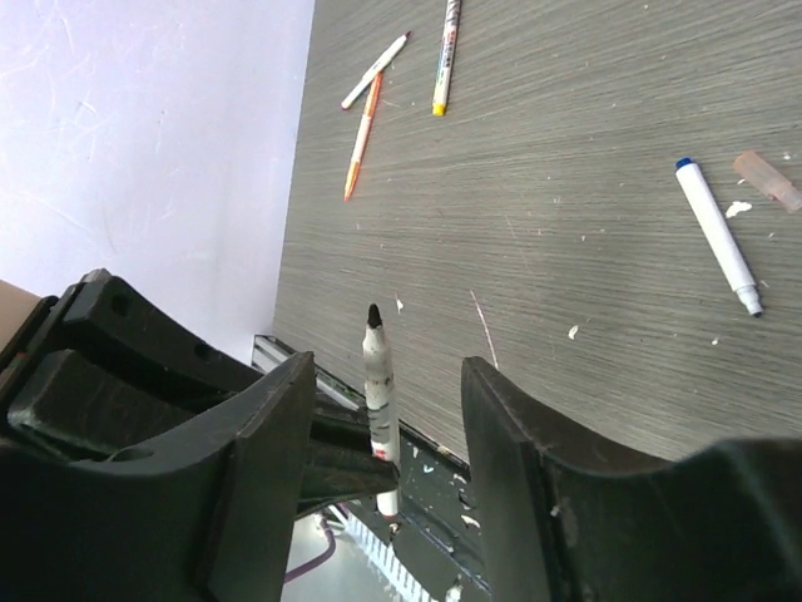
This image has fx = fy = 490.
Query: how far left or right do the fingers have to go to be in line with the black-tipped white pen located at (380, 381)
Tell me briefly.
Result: Estimate: 0.2cm to the left.
